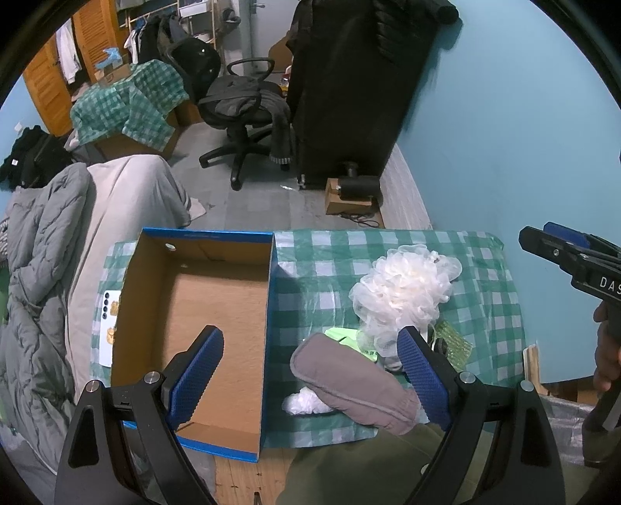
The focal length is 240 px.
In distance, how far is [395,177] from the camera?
1.105 m

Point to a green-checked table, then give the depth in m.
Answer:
[485, 280], 0.443 m

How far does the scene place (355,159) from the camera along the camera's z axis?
45.69 inches

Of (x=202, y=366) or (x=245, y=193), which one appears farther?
(x=245, y=193)

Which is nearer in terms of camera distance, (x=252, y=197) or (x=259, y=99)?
(x=259, y=99)

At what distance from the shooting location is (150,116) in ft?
3.296

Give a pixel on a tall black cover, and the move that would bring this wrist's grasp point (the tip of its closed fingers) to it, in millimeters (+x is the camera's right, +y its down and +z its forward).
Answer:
(357, 86), offset (194, -734, 616)

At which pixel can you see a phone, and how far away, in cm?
[109, 323], 34.3 cm

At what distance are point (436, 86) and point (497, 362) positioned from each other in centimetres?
90.5

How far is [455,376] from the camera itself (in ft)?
0.221

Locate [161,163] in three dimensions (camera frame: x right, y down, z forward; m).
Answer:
(-0.747, -0.498, 0.965)

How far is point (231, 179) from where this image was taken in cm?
129.9

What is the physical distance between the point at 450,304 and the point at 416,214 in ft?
2.094

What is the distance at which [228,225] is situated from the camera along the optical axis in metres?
1.260

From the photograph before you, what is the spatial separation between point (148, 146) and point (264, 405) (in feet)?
5.237

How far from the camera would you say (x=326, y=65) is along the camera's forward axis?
0.663m

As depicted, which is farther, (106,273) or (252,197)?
(252,197)

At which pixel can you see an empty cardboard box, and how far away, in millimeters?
(210,307), 384 millimeters

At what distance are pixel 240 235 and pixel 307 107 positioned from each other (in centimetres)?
80.3

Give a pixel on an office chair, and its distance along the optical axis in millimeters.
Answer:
[245, 113], 935 millimeters

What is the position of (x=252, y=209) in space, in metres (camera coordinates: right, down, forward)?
(-0.325, -0.297, 1.312)

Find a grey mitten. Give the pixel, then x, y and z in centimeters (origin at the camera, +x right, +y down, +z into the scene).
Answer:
(349, 381), at (5.6, 16.4, 29.4)

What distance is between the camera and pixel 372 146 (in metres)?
1.063
